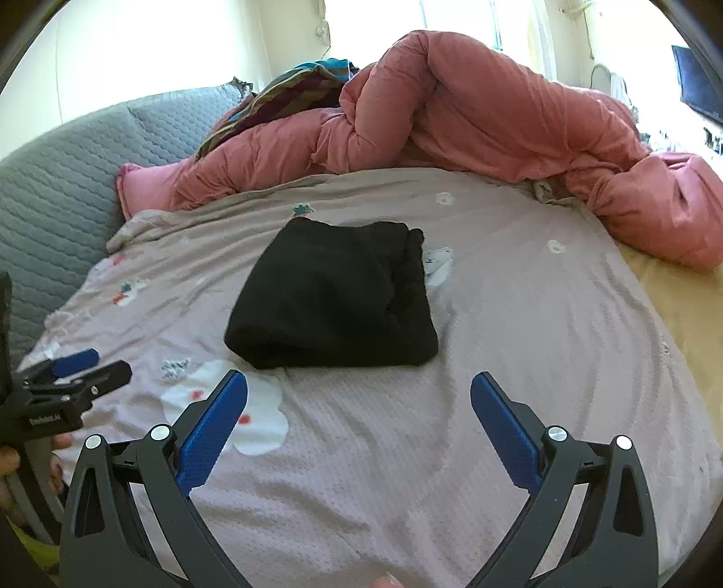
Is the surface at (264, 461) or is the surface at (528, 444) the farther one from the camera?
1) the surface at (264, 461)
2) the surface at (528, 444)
1) the surface at (264, 461)
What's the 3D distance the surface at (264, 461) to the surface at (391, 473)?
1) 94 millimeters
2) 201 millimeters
1) 94 millimeters
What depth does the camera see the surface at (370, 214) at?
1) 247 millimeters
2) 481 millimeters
2) 481 millimeters
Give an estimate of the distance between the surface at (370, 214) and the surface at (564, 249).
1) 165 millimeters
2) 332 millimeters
2) 332 millimeters
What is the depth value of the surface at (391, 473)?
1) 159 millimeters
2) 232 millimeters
1) 159 millimeters
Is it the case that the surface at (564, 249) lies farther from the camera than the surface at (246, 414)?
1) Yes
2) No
1) Yes
